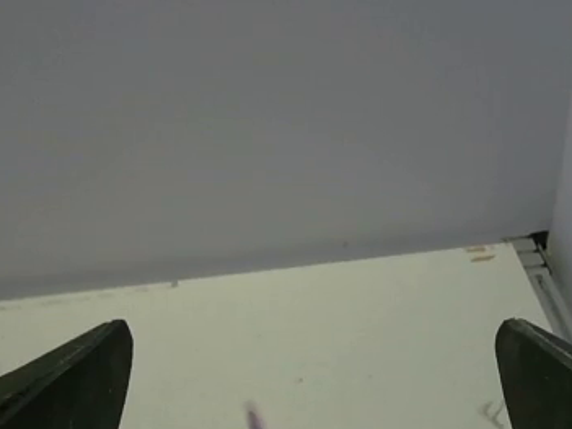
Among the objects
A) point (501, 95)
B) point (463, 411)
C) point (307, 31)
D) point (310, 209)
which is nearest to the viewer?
point (463, 411)

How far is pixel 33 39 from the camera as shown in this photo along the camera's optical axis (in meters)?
0.688

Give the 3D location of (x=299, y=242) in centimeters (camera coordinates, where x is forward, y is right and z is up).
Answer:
(85.4, 1.8, -3.7)

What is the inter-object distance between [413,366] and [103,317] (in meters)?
0.384

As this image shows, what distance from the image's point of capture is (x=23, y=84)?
717mm

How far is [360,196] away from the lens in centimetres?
81.3

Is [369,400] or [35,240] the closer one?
[369,400]

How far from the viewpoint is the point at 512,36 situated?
694 mm

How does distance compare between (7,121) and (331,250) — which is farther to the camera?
(331,250)

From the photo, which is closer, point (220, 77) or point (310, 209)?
point (220, 77)

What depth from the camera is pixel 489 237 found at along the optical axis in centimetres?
85.5

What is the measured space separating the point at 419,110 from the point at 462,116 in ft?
0.173

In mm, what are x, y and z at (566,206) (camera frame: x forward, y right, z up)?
(776, 347, 10)

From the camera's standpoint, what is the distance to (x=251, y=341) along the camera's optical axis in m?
0.750

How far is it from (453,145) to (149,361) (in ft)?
1.452

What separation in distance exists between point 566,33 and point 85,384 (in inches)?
27.98

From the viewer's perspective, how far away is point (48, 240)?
843 mm

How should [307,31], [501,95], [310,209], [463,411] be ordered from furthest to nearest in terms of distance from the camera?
[310,209] → [501,95] → [307,31] → [463,411]

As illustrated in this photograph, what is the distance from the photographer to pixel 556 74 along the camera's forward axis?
0.719 m

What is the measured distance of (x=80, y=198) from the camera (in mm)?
806

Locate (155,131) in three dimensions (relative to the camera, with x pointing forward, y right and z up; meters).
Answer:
(0.754, -0.150, 0.096)

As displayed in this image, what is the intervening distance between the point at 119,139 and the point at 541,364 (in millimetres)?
694

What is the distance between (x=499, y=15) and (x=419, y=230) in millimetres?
293
